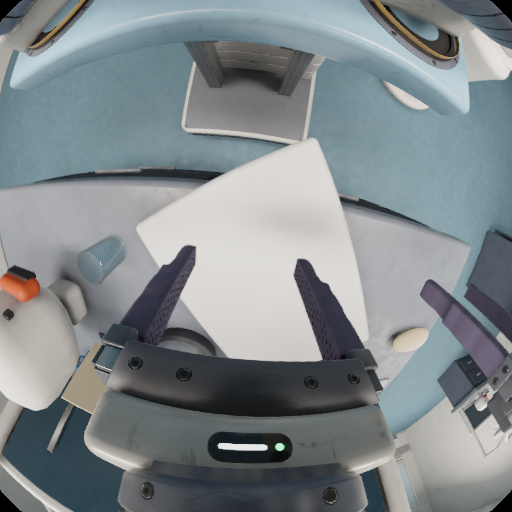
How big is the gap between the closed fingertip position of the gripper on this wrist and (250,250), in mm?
176

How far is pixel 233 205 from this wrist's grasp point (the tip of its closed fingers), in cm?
16.8

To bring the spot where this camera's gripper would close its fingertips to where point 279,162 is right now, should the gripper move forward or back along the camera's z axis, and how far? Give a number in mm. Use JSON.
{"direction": "forward", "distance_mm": 119}

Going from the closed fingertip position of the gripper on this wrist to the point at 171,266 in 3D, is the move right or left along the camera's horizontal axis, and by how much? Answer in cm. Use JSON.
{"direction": "left", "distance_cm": 4.5}

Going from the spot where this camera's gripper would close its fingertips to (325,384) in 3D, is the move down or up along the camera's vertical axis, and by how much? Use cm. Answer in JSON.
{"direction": "down", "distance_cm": 3.4}

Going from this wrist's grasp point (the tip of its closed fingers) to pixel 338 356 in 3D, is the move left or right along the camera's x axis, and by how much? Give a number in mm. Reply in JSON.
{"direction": "right", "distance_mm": 44}

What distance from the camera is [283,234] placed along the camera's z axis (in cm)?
33.3

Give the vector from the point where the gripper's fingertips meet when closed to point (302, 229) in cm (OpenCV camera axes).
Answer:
(8.3, -4.7, 16.2)

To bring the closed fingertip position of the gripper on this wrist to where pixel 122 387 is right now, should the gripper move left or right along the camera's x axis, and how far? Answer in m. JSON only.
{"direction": "left", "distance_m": 0.028}

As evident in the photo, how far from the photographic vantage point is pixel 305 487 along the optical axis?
19 mm

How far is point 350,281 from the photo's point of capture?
373mm

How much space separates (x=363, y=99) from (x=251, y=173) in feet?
3.798

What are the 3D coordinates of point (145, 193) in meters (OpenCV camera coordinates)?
(-0.195, -0.110, 0.322)

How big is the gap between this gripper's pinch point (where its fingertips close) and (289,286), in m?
0.222

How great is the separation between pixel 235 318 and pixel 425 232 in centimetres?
46.0

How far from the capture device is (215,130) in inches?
30.29

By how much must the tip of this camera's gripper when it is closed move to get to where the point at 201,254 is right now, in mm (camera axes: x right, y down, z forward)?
(-84, -7, 176)

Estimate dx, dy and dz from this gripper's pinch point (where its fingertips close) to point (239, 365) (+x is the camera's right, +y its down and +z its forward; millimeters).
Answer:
(3, 28, -112)

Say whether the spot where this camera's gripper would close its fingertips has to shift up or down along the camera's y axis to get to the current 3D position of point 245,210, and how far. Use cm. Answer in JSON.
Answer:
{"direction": "up", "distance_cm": 7.4}

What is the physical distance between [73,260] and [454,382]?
15.293 feet
